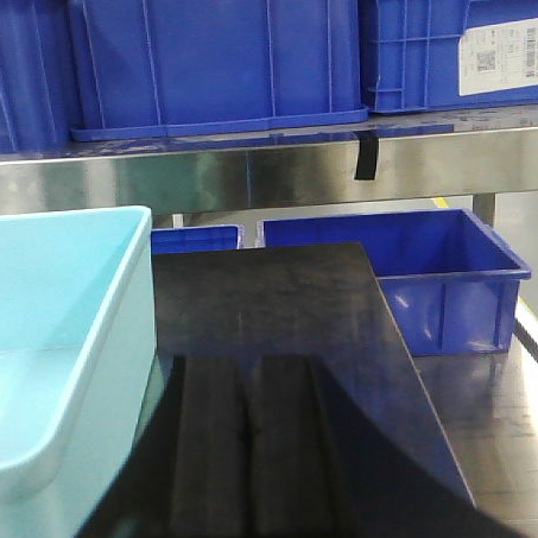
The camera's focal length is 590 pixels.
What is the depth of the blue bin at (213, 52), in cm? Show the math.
Real size ~ 32.7 cm
Edges: (76, 62), (356, 42)
Size in the image = sqrt((356 - 76)**2 + (62 - 42)**2) = 281 px
Depth = focal length * real size / size in the image = 590 * 32.7 / 281 = 68.7 cm
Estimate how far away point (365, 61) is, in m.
0.715
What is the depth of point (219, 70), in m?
0.689
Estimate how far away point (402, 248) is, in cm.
135.3
